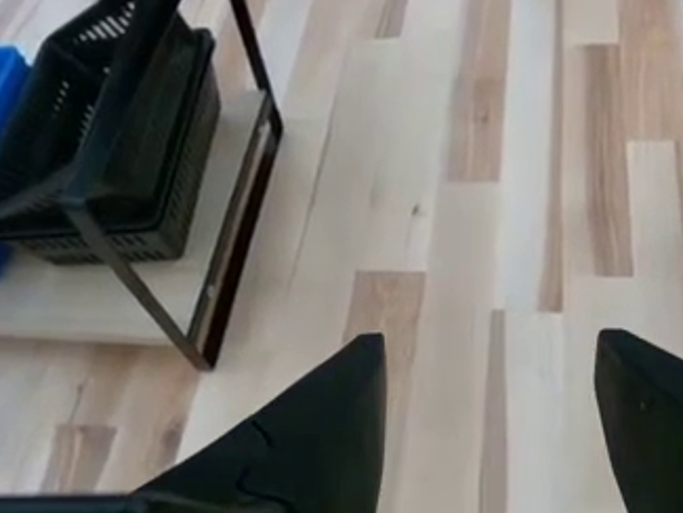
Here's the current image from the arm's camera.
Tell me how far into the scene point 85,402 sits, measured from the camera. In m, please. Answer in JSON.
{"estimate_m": 0.449}
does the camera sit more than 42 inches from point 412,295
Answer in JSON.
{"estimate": false}
